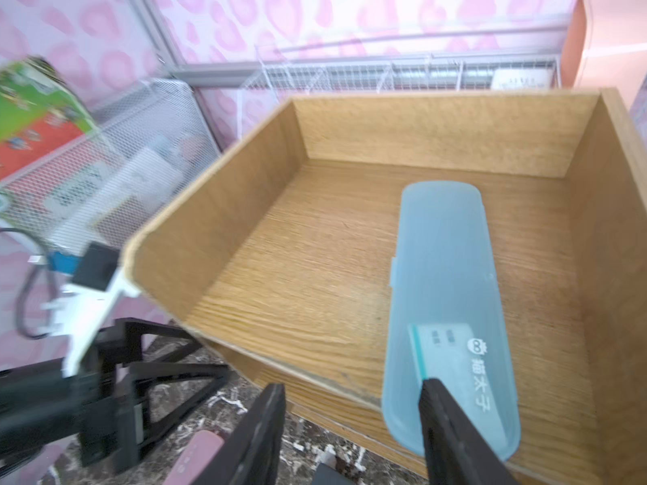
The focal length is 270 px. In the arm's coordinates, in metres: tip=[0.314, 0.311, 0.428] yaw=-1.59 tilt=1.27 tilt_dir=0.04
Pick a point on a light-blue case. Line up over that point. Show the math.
Light-blue case: pixel (441, 273)
Spot straight below the gripper: (376, 456)
Offset right in the picture ≈ 0.060 m
Offset up in the picture ≈ 0.103 m
Picture right, in the arm's axes = (cos(yaw), sin(yaw)) = (cos(-1.59), sin(-1.59)) = (-0.019, -1.000)
Picture up, in the arm's axes = (-sin(yaw), cos(yaw)) = (1.000, -0.019)
Move = offset right · picture right + offset up · picture up = 0.060 · (-0.019, -1.000) + 0.103 · (1.000, -0.019) = (0.102, -0.062) m
Target = tip + move = (0.314, 0.311) + (0.102, -0.062) = (0.416, 0.249) m
Distance to move = √(0.102² + (-0.062)²) = 0.119 m
Lined up already (within 0.02 m)? 0.119 ≥ 0.02, so no
